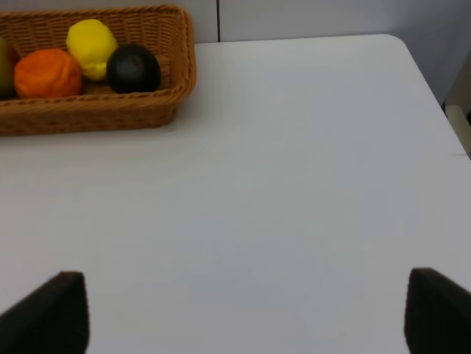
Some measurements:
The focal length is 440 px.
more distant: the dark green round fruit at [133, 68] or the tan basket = tan basket
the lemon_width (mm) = 53
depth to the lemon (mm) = 530
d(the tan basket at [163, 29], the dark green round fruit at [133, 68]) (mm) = 118
